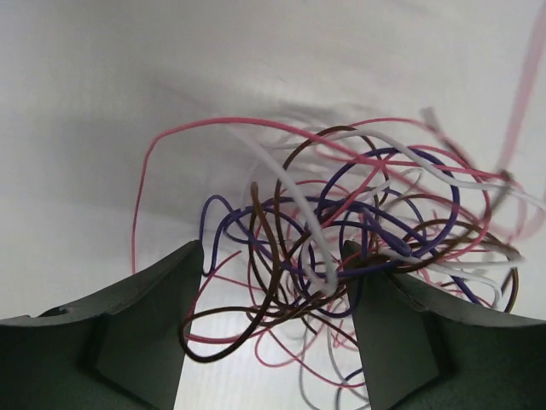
1. At what distance from the camera does the spot at pixel (352, 297) appear?
Approximately 13.2 centimeters
2. What distance is the spot at pixel (148, 155) from the camera at?
Approximately 14.5 centimeters
3. For the spot at pixel (374, 293) and the spot at pixel (95, 357), which is farther from the camera?
The spot at pixel (374, 293)
4. Report the depth value at the spot at pixel (153, 56).
Approximately 13.4 centimeters
5. Give me the depth of the spot at pixel (160, 61).
Approximately 13.5 centimeters
6. Tell me the distance from the viewpoint to the spot at pixel (39, 168).
Approximately 13.9 centimeters
